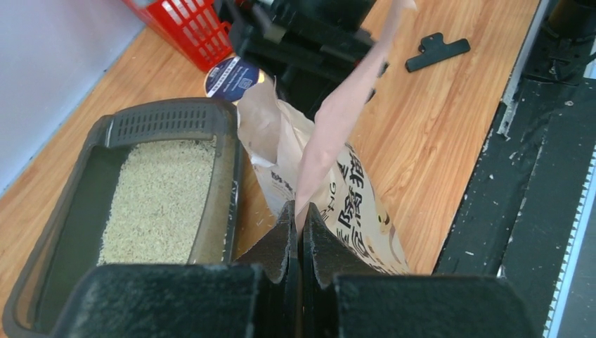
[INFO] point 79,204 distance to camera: 432 mm
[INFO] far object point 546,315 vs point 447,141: point 447,141
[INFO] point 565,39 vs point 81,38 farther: point 81,38
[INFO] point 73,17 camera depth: 575 mm
